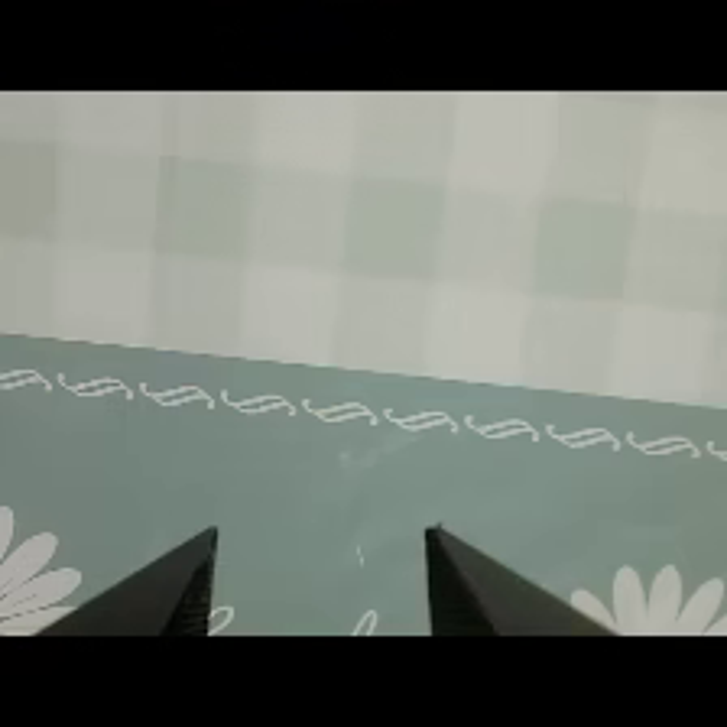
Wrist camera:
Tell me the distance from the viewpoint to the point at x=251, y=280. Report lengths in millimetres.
Estimated at 316 mm.
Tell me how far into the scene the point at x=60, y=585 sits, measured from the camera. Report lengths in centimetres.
About 33.4 cm from the camera.
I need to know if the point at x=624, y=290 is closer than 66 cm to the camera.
Yes.
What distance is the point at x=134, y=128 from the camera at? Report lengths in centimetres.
30.7 cm.
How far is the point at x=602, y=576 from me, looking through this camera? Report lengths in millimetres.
332 mm from the camera.
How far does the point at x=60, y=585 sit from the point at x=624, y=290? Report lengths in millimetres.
The distance is about 278 mm.
